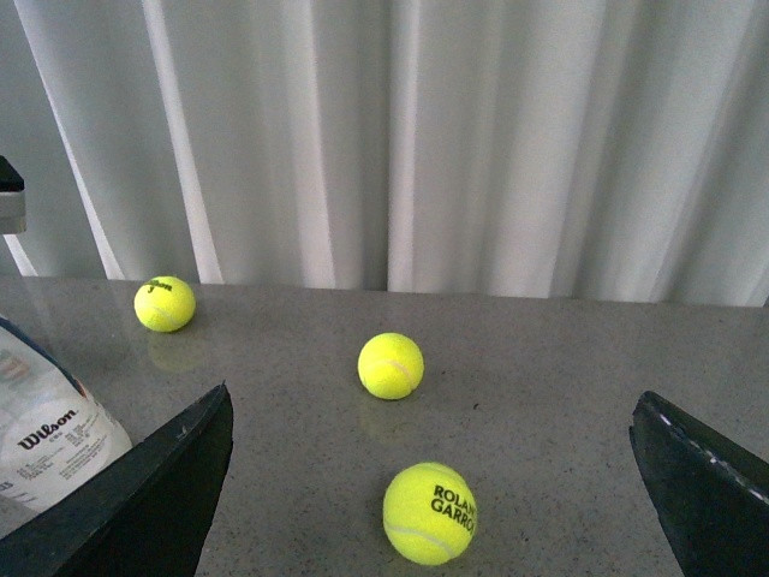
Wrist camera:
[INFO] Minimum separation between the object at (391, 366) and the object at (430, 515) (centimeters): 12.2
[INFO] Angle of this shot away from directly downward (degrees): 60
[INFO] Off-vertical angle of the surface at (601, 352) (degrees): 90
